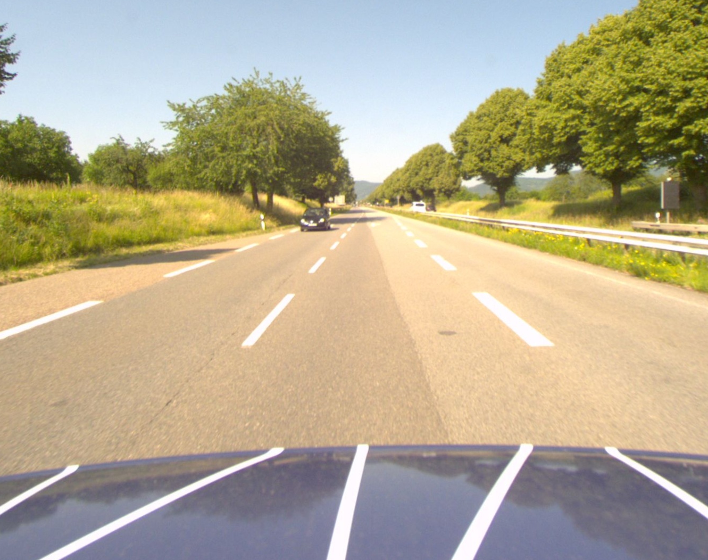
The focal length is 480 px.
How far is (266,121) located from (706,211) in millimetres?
29321

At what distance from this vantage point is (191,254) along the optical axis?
17322 millimetres

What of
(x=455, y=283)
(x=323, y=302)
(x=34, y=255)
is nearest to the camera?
(x=323, y=302)

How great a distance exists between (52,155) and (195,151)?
45275 millimetres

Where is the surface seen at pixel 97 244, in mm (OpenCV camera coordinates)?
(-8935, -1296, 17024)

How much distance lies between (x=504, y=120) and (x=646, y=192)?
21760 mm

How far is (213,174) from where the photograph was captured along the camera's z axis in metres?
34.1

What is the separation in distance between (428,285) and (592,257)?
5.05m

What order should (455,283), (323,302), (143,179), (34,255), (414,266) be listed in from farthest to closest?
(143,179) → (34,255) → (414,266) → (455,283) → (323,302)

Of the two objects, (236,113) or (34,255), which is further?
(236,113)

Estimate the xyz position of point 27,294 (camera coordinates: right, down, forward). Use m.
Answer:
(-6.72, 0.24, 10.28)

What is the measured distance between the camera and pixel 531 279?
32.9ft

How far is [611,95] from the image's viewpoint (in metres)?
29.0

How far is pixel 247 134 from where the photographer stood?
34.1 metres

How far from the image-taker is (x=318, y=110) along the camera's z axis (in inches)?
1483

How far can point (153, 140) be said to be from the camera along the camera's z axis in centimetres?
5237

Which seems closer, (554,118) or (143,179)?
(554,118)

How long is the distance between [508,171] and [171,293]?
60.4 m

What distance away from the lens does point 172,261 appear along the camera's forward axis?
15.6 m

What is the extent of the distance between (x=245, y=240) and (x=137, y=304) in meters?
14.4

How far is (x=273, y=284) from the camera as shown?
34.6 feet

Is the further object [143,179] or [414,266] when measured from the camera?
[143,179]

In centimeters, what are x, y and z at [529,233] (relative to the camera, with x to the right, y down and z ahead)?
(654, -176, 1782)
